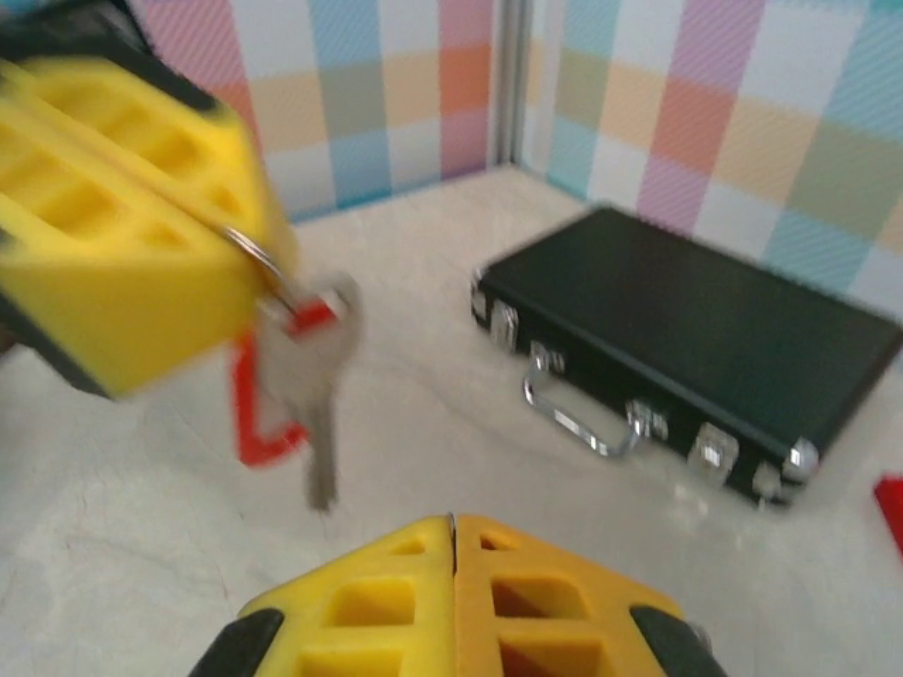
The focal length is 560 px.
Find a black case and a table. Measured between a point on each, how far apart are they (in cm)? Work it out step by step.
Black case: at (707, 333), depth ≈ 42.3 cm
Table: at (129, 494), depth ≈ 39.4 cm
Offset across the image ≈ 44.3 cm
Depth offset = 42.3 − 39.4 = 2.9 cm
Distance = √(offset across the image² + depth offset²) = √(44.3² + 2.9²) = 44.4 cm
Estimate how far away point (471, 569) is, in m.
0.072
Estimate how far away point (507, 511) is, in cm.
38.1
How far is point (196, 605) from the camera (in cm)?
33.3
